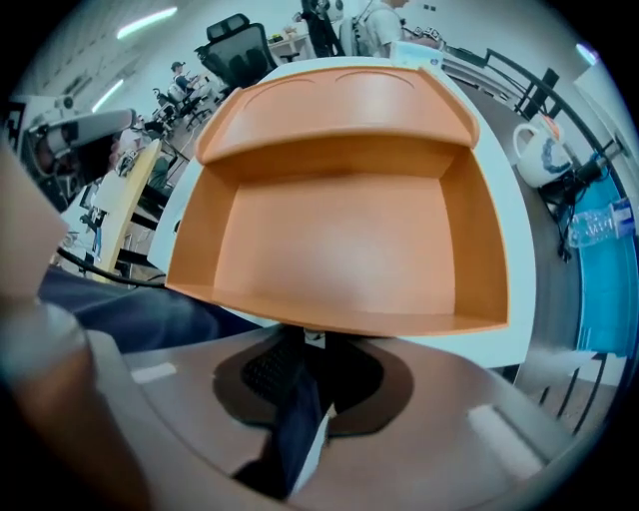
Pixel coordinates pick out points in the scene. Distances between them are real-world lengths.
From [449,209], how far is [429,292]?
0.08 m

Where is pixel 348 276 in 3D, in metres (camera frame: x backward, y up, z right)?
(-0.121, -0.021, 0.024)

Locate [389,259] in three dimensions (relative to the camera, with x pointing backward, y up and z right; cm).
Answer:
(-12.7, -0.8, 6.3)

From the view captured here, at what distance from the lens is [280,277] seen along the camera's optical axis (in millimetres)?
137

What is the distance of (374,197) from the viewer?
126 millimetres

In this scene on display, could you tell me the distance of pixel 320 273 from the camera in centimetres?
12.5

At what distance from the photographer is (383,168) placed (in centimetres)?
11.9

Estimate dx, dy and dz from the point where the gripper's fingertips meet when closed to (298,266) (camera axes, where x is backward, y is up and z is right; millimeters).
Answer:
(-25, 39, -12)

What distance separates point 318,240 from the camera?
13.0 cm

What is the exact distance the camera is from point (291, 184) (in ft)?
0.46

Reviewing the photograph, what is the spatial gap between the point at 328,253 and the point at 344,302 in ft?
0.14

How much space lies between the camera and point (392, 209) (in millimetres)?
122

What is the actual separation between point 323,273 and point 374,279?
0.150ft

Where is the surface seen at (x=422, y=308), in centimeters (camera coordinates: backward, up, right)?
(-10.5, -4.7, 8.5)

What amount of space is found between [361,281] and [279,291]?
0.248ft

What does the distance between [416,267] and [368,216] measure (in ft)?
0.21

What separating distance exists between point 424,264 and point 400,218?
4.9 cm

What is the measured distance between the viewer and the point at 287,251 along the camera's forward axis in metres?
0.13

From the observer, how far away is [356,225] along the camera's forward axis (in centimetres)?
12.7

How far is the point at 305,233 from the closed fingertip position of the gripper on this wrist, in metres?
0.07

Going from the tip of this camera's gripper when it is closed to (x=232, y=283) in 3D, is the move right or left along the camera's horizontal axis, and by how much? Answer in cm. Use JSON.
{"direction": "left", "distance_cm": 7.8}
